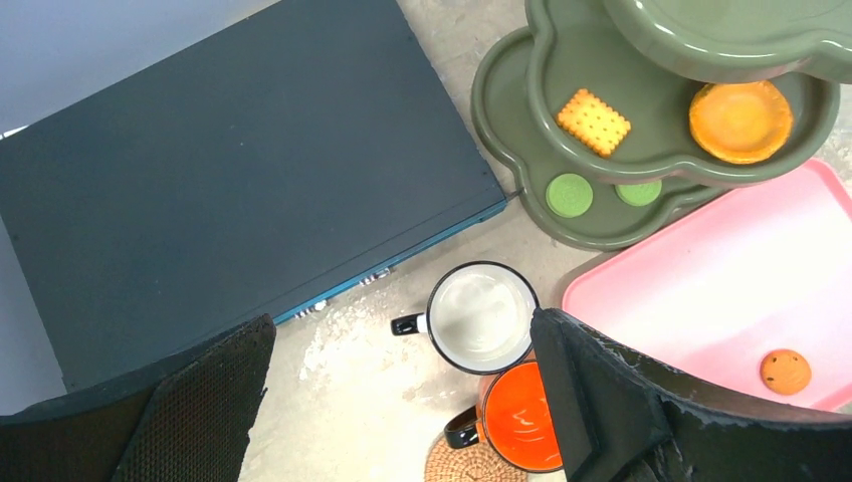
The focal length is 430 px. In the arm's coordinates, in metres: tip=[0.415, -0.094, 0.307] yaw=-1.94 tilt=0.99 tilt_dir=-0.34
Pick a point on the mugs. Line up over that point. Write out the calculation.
Mugs: at (403, 331)
Spot straight below the gripper: (433, 317)
Error right in the picture ≈ -0.024 m
Error up in the picture ≈ -0.012 m
Picture right, in the arm's axes = (cos(yaw), sin(yaw)) = (cos(-1.94), sin(-1.94)) = (-0.361, -0.933)
Picture up, in the arm's axes = (-sin(yaw), cos(yaw)) = (0.933, -0.361)
Move = error right * picture right + error up * picture up = -0.024 * (-0.361, -0.933) + (-0.012) * (0.933, -0.361) = (-0.003, 0.027) m
Goal = tip + move = (0.415, -0.094) + (-0.003, 0.027) = (0.412, -0.067) m
Length of the move = sqrt((-0.003)^2 + 0.027^2) = 0.027 m
Lined up before the move (within 0.02 m)? 0.027 >= 0.02, so no
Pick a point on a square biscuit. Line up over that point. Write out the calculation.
Square biscuit: at (594, 122)
Spot straight below the gripper: (433, 317)
Error right in the picture ≈ 0.116 m
Error up in the picture ≈ 0.136 m
Picture right, in the arm's axes = (cos(yaw), sin(yaw)) = (cos(-1.94), sin(-1.94)) = (-0.361, -0.933)
Picture up, in the arm's axes = (-sin(yaw), cos(yaw)) = (0.933, -0.361)
Move = error right * picture right + error up * picture up = 0.116 * (-0.361, -0.933) + 0.136 * (0.933, -0.361) = (0.085, -0.157) m
Goal = tip + move = (0.415, -0.094) + (0.085, -0.157) = (0.500, -0.251) m
Length of the move = sqrt(0.085^2 + (-0.157)^2) = 0.179 m
Lined up before the move (within 0.02 m)? 0.179 >= 0.02, so no
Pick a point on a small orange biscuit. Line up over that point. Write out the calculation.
Small orange biscuit: at (785, 370)
Spot straight below the gripper: (433, 317)
Error right in the picture ≈ 0.332 m
Error up in the picture ≈ -0.049 m
Picture right, in the arm's axes = (cos(yaw), sin(yaw)) = (cos(-1.94), sin(-1.94)) = (-0.361, -0.933)
Picture up, in the arm's axes = (-sin(yaw), cos(yaw)) = (0.933, -0.361)
Move = error right * picture right + error up * picture up = 0.332 * (-0.361, -0.933) + (-0.049) * (0.933, -0.361) = (-0.166, -0.292) m
Goal = tip + move = (0.415, -0.094) + (-0.166, -0.292) = (0.249, -0.386) m
Length of the move = sqrt((-0.166)^2 + (-0.292)^2) = 0.336 m
Lined up before the move (within 0.02 m)? 0.336 >= 0.02, so no
